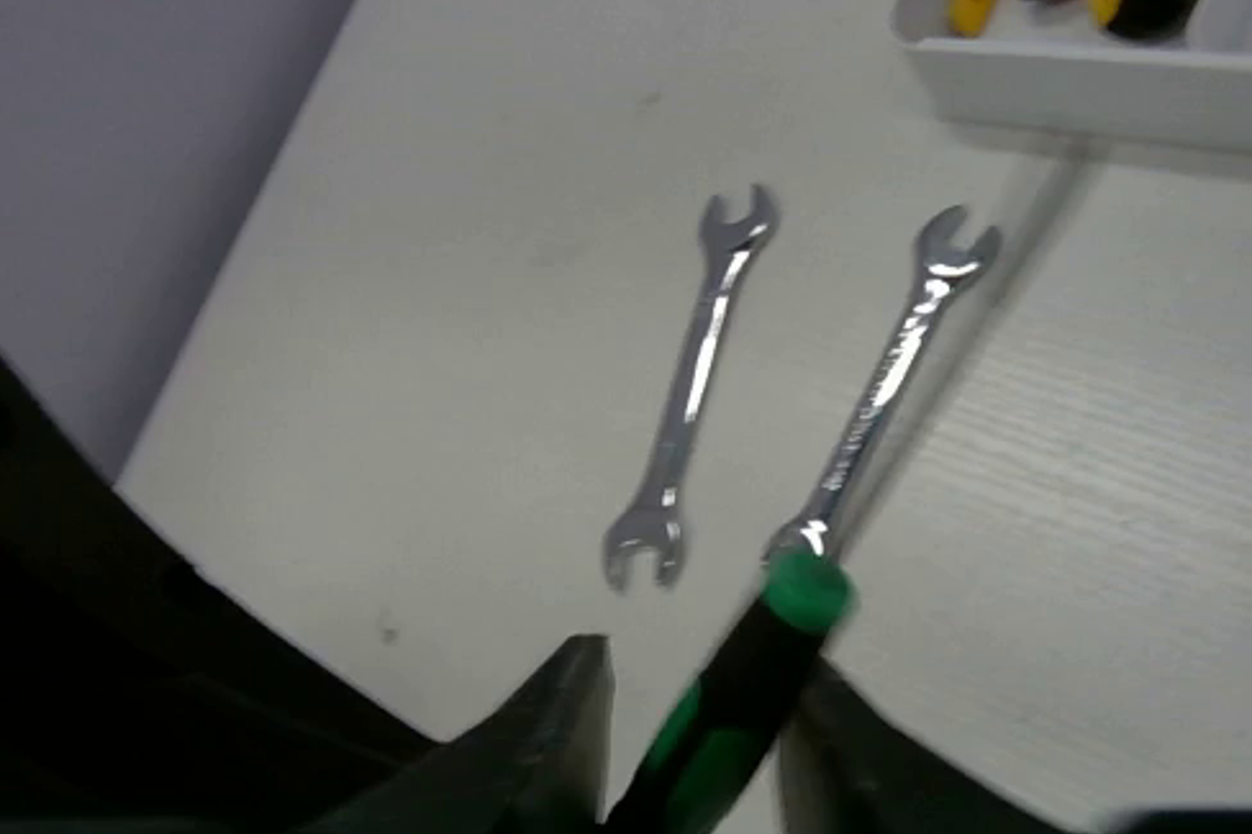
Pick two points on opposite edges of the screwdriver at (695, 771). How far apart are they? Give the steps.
Physical size ~ 1.2 cm
Opposite edges: (653, 745), (738, 797)
Apparent size = sqrt((738 - 653)**2 + (797 - 745)**2) = 100 px
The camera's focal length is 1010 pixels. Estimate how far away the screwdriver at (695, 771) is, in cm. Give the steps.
Distance = focal length * physical size / apparent size = 1010 * 1.2 / 100 = 12.1 cm
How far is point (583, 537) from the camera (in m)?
0.41
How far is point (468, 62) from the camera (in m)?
0.55
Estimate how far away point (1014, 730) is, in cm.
30.3
